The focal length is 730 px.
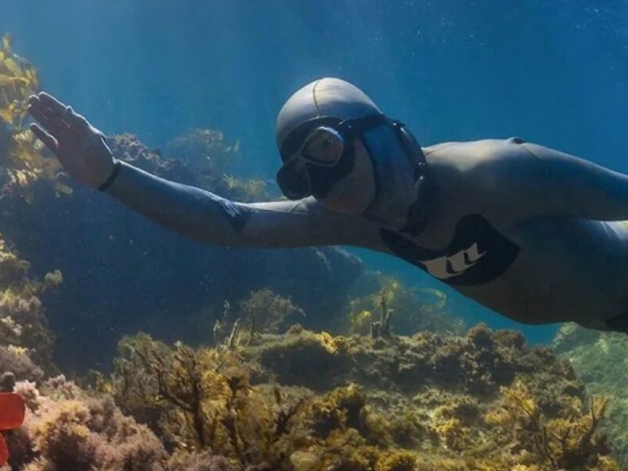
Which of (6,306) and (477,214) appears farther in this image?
(6,306)

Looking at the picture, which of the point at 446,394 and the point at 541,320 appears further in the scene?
the point at 446,394

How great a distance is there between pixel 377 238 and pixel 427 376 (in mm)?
2701

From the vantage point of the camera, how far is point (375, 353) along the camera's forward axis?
6.94 metres

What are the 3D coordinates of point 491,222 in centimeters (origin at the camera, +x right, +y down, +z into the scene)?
(105, -6, 437)

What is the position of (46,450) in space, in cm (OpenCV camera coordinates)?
(-116, 94, 305)

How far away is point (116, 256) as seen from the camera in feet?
42.6

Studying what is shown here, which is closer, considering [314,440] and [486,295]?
[314,440]

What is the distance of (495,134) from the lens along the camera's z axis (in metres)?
76.2

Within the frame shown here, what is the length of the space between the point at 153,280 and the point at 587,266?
31.4 ft

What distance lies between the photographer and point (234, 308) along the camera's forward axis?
43.8ft

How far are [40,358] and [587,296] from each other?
5.88m

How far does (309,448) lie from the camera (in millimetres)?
3833

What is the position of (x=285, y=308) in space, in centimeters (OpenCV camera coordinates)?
(-51, 132, 1277)

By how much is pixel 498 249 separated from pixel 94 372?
19.1 feet

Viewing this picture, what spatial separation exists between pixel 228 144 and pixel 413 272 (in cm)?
1066

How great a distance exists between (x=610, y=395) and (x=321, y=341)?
7.32 metres

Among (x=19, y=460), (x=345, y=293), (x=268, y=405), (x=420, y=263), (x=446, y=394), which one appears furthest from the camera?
(x=345, y=293)

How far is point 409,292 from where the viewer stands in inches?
751

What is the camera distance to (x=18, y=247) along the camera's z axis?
12.7 metres

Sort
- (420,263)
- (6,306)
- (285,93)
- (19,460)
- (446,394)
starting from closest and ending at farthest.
1. (19,460)
2. (420,263)
3. (446,394)
4. (6,306)
5. (285,93)

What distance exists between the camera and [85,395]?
3960 mm

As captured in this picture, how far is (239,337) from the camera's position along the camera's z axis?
821cm
